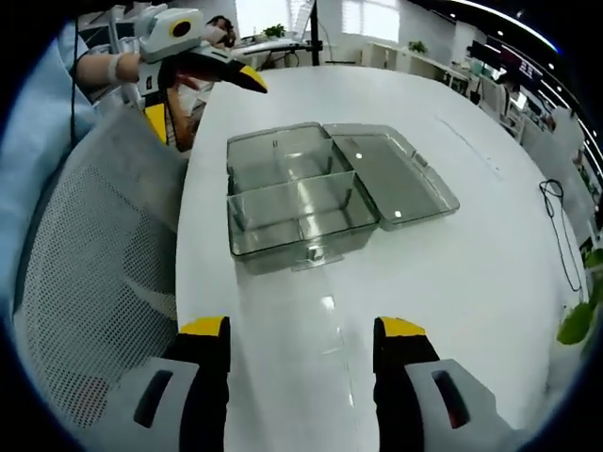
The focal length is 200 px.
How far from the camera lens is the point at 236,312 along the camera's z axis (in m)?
0.15

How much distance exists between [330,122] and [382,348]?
338 millimetres

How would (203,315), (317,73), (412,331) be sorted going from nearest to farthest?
1. (412,331)
2. (203,315)
3. (317,73)

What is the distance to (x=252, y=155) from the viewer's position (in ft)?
0.77

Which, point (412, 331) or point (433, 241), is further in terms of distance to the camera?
point (433, 241)

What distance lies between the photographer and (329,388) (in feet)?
0.39

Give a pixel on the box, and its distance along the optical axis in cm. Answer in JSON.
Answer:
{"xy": [301, 202], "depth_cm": 18.6}

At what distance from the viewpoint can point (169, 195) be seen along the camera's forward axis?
0.771 feet

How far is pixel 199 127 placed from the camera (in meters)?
0.34

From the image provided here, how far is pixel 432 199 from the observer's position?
181 millimetres

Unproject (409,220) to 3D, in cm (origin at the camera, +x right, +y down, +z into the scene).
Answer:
(9.0, -0.8, 15.0)

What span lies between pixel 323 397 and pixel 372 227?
14.0 centimetres

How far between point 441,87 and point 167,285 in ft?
4.06

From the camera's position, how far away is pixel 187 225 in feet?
0.66

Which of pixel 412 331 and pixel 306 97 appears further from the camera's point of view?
pixel 306 97

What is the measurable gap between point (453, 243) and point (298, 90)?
0.47m

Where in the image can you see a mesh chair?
[95,282]

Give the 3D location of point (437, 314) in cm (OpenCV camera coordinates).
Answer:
(12.6, 7.9, 14.2)

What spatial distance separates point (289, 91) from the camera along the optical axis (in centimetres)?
41.2
